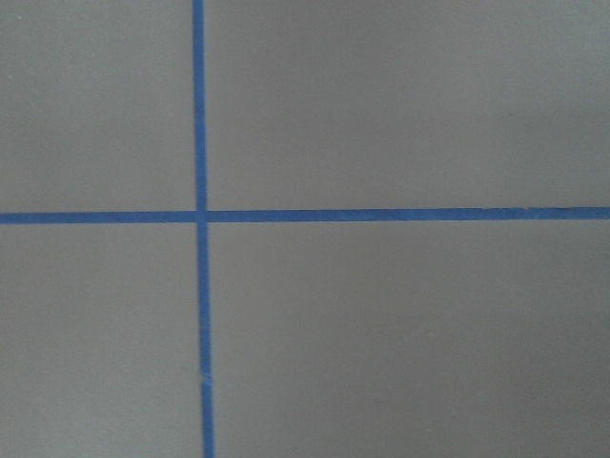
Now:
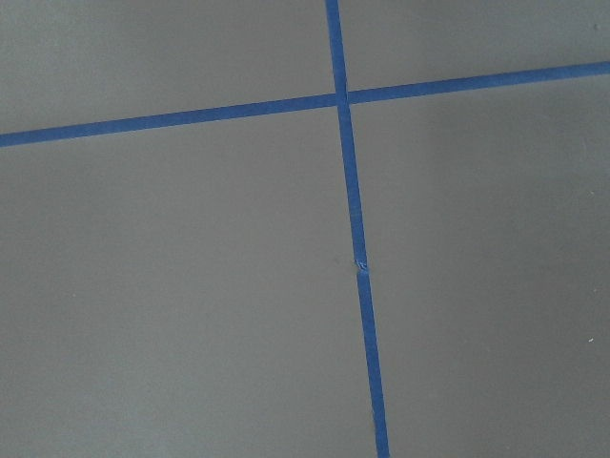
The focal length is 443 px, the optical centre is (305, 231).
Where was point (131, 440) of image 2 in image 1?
out of view
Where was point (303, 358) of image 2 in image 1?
out of view
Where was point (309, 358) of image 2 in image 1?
out of view
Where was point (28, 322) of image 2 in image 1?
out of view
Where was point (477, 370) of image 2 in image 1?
out of view
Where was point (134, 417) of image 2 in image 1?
out of view
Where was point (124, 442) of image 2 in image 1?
out of view
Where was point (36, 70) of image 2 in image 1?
out of view
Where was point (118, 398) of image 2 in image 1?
out of view
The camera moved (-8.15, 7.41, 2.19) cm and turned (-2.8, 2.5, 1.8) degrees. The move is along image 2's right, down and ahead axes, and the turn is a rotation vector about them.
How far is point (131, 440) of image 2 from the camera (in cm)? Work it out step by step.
Same point in image 1: out of view, so can't triangulate
Depth by eye ≈ 36.8 cm
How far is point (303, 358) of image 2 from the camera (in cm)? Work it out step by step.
Same point in image 1: out of view, so can't triangulate
Depth by eye ≈ 36.2 cm
